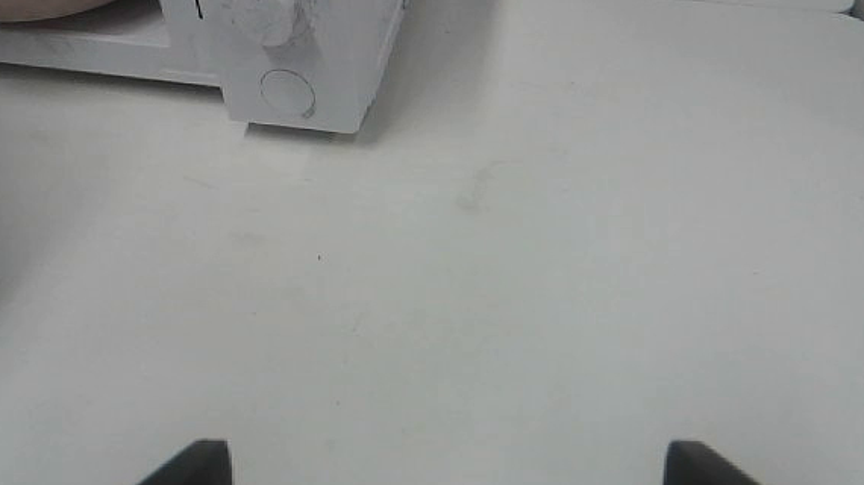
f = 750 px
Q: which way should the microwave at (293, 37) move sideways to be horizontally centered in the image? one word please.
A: right
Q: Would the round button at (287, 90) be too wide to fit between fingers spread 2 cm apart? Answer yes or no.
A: Yes.
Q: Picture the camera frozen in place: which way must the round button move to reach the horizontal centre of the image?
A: right
